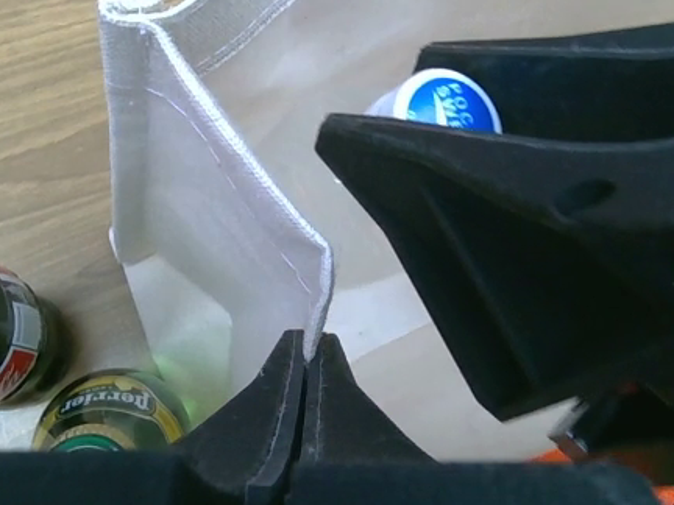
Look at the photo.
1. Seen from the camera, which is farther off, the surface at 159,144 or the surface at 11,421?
Of the pair the surface at 159,144 and the surface at 11,421, the one farther out is the surface at 11,421.
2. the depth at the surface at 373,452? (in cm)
The range from the camera to the surface at 373,452 is 7.6cm.
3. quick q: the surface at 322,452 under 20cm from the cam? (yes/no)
Yes.
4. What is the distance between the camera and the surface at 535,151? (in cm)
Measured from the camera, the surface at 535,151 is 10.4cm away.
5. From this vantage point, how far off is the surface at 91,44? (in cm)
The surface at 91,44 lies at roughly 37.9cm from the camera.
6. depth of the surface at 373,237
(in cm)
The camera is separated from the surface at 373,237 by 39.7cm.
